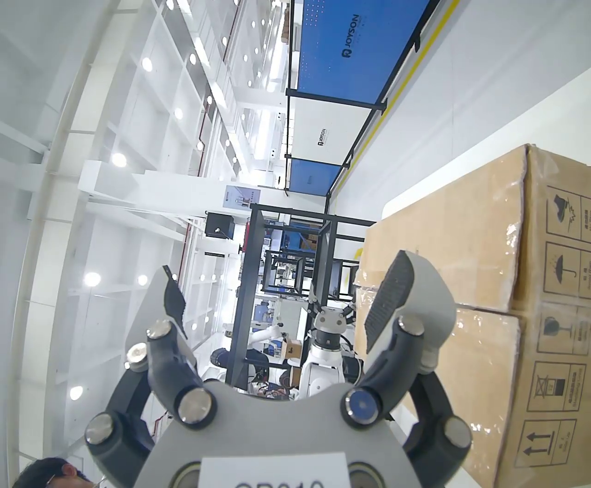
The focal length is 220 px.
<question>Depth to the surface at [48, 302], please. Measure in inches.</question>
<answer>about 102.5 inches</answer>
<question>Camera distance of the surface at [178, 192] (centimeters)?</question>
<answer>about 362.2 centimeters</answer>
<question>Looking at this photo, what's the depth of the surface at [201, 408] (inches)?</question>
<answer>about 2.1 inches</answer>
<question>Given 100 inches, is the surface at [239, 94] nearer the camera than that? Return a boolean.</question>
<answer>false</answer>
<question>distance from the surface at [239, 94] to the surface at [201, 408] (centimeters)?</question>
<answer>about 648.1 centimeters</answer>
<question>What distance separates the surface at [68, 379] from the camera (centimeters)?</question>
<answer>about 282.7 centimeters</answer>
